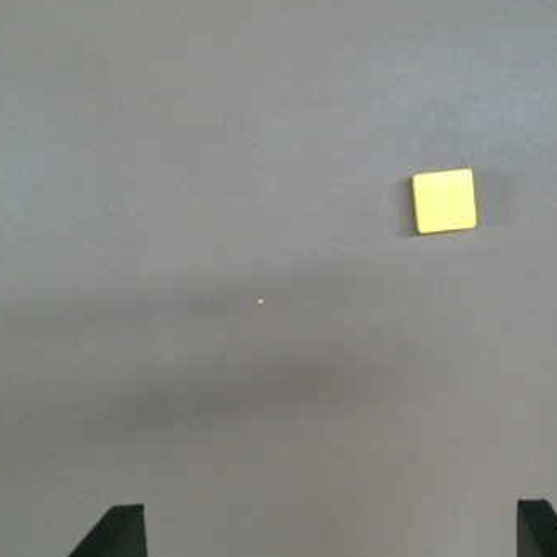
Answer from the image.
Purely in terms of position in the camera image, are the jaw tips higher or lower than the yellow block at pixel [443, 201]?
lower
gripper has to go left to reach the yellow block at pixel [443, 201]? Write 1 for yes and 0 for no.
0
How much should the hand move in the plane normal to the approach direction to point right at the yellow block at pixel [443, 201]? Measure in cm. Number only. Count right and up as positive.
(7.3, 8.6)
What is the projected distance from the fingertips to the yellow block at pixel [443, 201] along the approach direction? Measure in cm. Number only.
37.6
